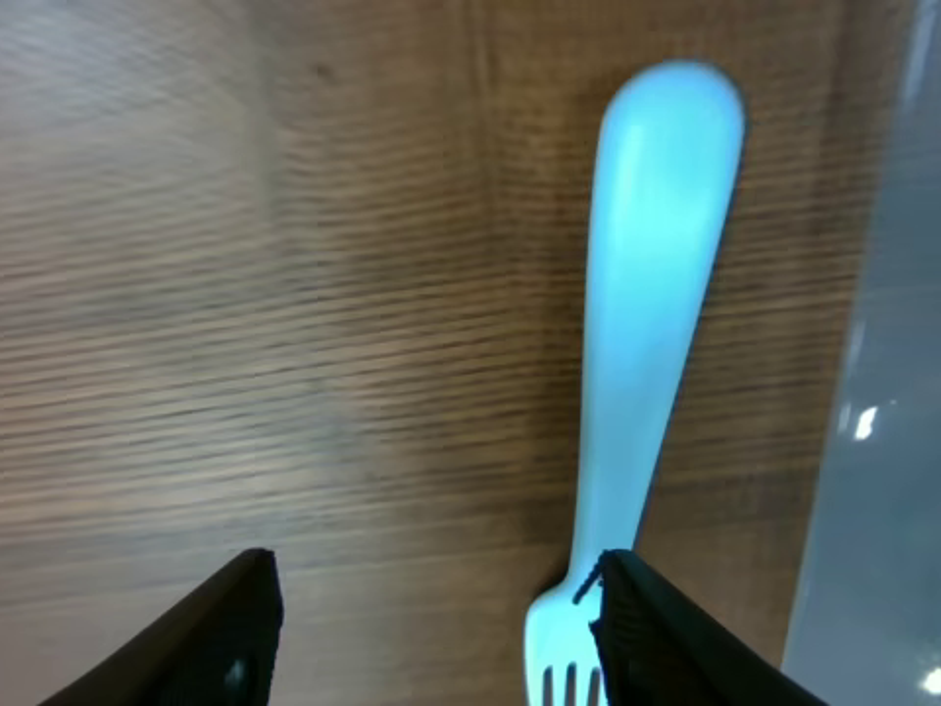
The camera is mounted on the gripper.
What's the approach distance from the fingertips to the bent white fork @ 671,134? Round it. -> 3 cm
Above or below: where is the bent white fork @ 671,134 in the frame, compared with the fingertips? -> above
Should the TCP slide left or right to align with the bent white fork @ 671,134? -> right
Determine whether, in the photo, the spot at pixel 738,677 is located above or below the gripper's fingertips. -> below
